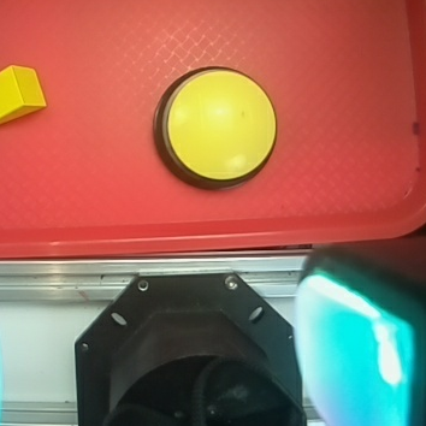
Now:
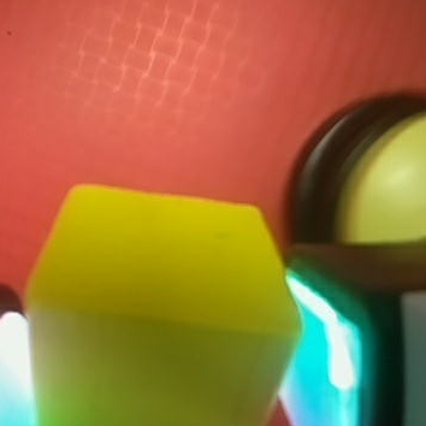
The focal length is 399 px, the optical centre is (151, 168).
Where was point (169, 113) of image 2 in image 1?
[119, 39]
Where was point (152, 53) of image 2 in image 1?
[123, 8]
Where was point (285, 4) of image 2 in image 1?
[197, 11]
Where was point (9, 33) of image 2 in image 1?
out of view
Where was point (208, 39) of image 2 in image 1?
[152, 13]
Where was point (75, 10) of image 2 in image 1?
out of view
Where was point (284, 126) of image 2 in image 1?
[172, 67]
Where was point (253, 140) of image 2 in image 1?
[154, 67]
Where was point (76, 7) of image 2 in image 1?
out of view
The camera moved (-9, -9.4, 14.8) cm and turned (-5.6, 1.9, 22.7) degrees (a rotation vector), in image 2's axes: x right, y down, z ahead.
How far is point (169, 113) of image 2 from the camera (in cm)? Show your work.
Same point in image 1: (119, 39)
Lens distortion: small
Without the rotation = (119, 39) rotated by (5.6, -1.9, -22.7) degrees = (47, 21)
Disparity in x = 47 − 169 = -122 px
Pixels from centre = 47 − 151 = -104 px
Depth = (focal length × move right − pixels from centre × move ahead) / disparity = (399 × (-9) − (-104) × 14.8) / (-122) = (-3591 − (-1539.2)) / (-122) = -2051.8 / (-122) = 16.8 cm
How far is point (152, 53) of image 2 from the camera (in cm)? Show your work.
Same point in image 1: (123, 8)
Lens distortion: small
Without the rotation = (123, 8) rotated by (5.6, -1.9, -22.7) degrees = (38, -12)
Disparity in x = 38 − 152 = -114 px
Pixels from centre = 38 − 151 = -113 px
Depth = (focal length × move right − pixels from centre × move ahead) / disparity = (399 × (-9) − (-113) × 14.8) / (-114) = (-3591 − (-1672.4)) / (-114) = -1918.6 / (-114) = 16.8 cm
